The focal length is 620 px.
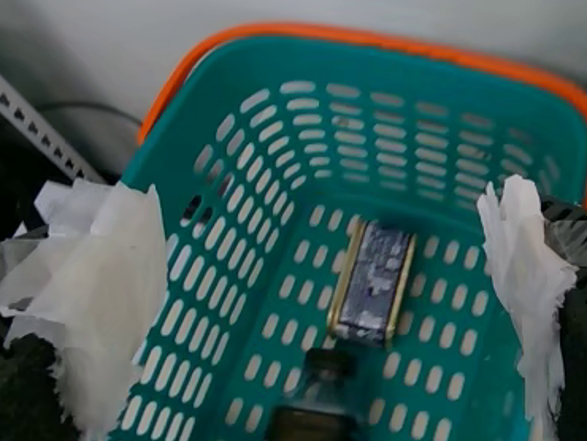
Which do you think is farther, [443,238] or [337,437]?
[443,238]

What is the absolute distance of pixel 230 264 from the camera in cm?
49.6

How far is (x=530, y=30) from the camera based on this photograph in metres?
0.51

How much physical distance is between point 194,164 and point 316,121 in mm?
118

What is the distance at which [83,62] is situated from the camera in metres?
0.89

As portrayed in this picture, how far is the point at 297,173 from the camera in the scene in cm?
55.5

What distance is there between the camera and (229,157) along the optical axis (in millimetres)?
469

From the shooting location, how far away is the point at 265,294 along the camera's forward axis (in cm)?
55.1

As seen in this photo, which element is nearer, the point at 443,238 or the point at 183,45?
the point at 443,238

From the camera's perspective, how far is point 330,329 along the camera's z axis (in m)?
0.48

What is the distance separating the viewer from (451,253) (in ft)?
1.73

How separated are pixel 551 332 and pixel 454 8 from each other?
1.596 feet

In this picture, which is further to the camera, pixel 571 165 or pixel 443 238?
pixel 443 238

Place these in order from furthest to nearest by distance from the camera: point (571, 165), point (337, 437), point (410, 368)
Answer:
point (410, 368) > point (337, 437) > point (571, 165)

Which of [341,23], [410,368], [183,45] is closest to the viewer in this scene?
[410,368]

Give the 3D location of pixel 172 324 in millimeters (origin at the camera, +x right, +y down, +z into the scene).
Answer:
(-83, 73, 448)

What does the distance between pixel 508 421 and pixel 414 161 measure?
25.3cm

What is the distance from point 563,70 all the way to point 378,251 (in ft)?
0.79

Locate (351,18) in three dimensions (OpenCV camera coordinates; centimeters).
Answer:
(5.6, -19.4, 58.8)

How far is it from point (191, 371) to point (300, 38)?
25.7 centimetres

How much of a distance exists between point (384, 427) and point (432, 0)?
361mm

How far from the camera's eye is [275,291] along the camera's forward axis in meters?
0.55

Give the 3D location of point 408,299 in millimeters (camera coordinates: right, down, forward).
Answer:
(98, 67, 520)
